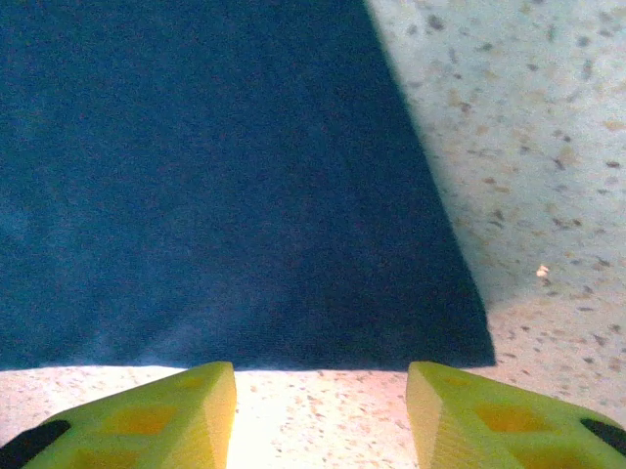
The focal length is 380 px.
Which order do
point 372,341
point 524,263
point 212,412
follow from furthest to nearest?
point 372,341
point 524,263
point 212,412

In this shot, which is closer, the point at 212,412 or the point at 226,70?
the point at 212,412

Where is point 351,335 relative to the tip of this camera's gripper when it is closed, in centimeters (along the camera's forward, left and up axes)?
(3.0, -1.1, 0.3)

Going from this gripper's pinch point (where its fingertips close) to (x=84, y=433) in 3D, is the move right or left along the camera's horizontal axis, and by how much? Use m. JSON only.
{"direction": "left", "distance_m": 0.038}

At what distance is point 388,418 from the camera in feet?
0.455

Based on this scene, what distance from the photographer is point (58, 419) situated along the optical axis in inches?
2.53

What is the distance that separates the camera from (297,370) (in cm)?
14.2

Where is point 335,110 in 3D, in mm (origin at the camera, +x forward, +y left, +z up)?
(93, -5, 31)

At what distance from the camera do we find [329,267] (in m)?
0.114

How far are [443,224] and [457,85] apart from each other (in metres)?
0.033

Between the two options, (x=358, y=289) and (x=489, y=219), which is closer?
(x=489, y=219)

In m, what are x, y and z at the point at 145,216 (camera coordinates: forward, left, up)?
(0.131, 0.058, 0.008)

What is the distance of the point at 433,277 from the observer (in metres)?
0.105

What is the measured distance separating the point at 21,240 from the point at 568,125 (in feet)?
0.654

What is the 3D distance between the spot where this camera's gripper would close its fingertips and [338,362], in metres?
0.040

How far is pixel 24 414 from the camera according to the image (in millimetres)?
264

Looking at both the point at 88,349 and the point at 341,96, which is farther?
the point at 88,349

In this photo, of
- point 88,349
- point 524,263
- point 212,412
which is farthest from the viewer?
point 88,349

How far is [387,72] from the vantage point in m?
0.087

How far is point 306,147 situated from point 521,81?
5.0 centimetres

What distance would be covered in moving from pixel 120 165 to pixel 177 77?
39 millimetres

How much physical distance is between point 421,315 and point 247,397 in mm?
91

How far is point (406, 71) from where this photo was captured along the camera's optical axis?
86mm

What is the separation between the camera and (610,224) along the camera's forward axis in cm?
8.5

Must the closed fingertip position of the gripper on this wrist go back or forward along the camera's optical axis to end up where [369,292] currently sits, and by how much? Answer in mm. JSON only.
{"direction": "forward", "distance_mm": 21}

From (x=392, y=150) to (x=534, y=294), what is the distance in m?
0.053

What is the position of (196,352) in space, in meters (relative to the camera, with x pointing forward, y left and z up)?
(0.154, 0.048, -0.046)
